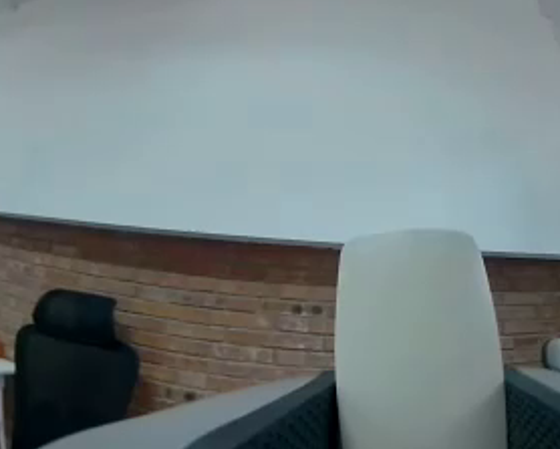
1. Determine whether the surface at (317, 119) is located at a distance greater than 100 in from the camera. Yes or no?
No.
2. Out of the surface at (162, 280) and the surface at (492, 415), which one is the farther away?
surface at (162, 280)
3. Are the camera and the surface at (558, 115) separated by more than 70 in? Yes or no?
No.
